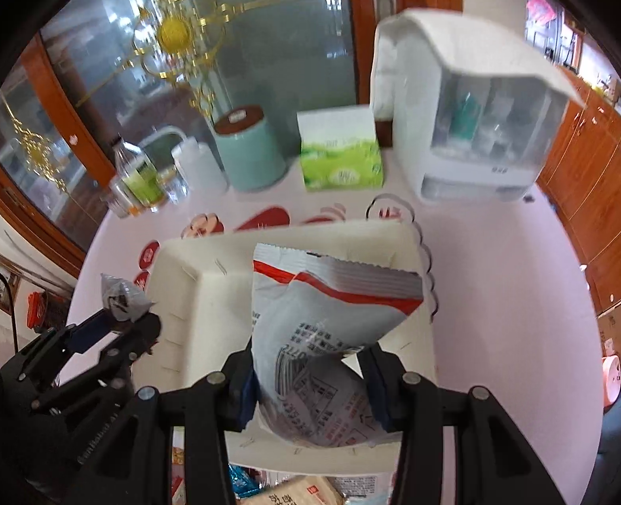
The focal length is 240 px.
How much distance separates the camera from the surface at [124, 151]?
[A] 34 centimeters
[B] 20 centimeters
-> A
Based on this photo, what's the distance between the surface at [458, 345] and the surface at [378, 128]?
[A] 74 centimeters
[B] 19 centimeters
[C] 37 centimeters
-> C
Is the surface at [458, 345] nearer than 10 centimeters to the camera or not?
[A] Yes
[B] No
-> B
